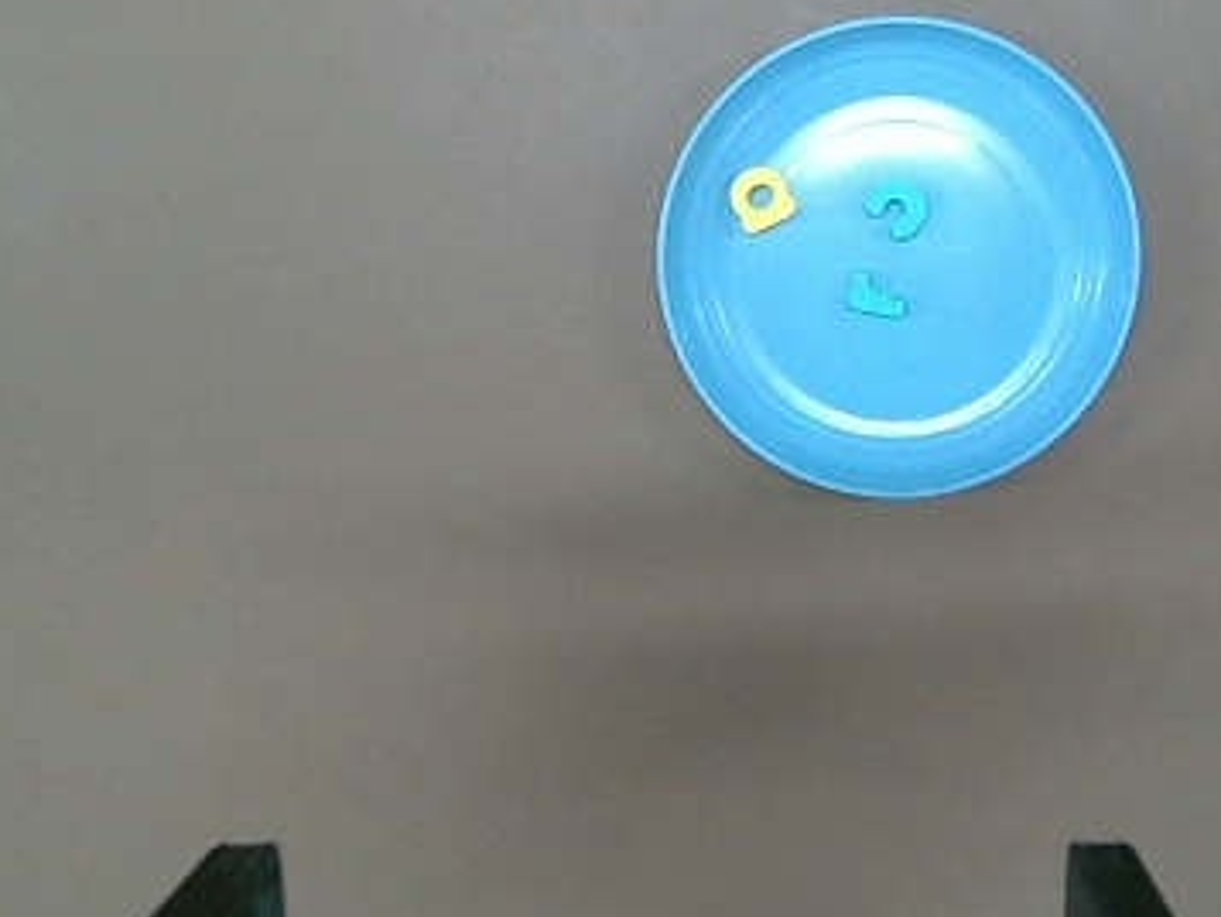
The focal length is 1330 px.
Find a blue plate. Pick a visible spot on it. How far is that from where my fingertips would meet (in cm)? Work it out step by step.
Where the fingertips would meet: pixel (679, 872), depth ≈ 16.4 cm
Blue plate: pixel (901, 217), depth ≈ 55.8 cm
Forward = object depth − fingertip depth = 55.8 − 16.4 = 39.4 cm
Right of the fingertips ≈ 6.8 cm
Down from the fingertips ≈ -12.7 cm
Total distance = √(forward² + right² + down²) = √(39.4² + 6.8² + (-12.7)²) = 42.0 cm
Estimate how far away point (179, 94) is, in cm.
57.1
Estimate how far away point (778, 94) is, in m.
0.547
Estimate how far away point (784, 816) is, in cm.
60.1
